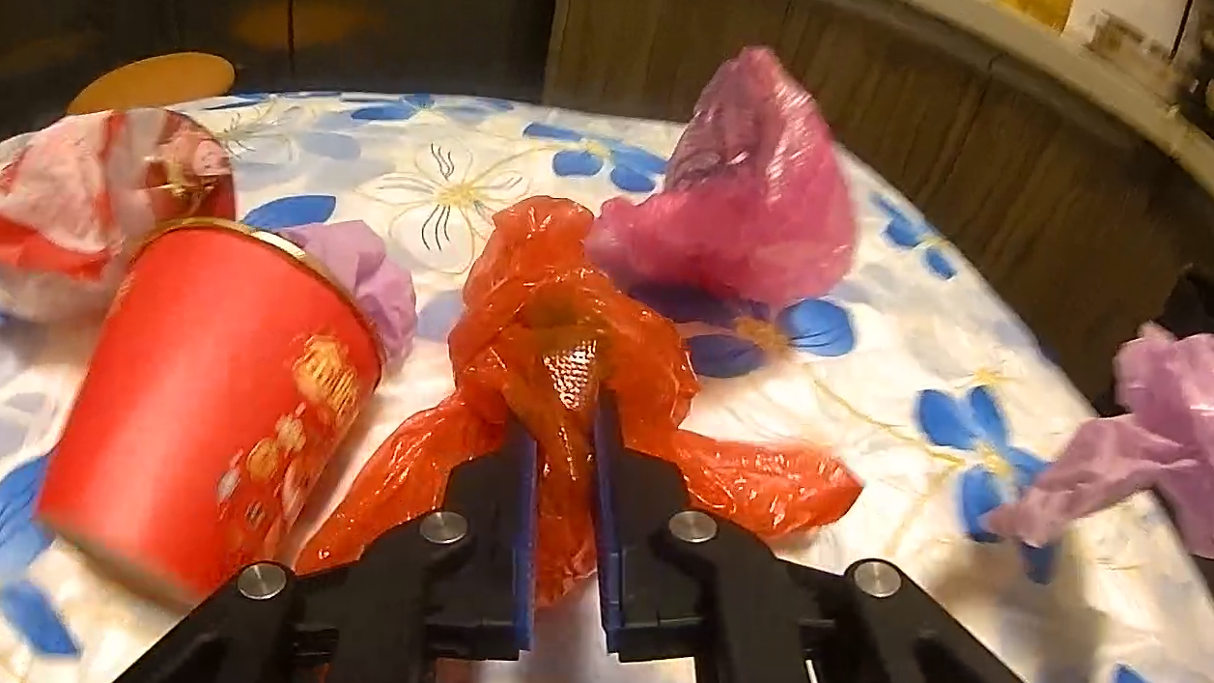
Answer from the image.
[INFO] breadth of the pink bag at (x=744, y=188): 7cm
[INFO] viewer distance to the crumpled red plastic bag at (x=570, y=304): 13cm
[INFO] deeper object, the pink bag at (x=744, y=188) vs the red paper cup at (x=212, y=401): the pink bag
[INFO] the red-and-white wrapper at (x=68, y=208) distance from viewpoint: 14cm
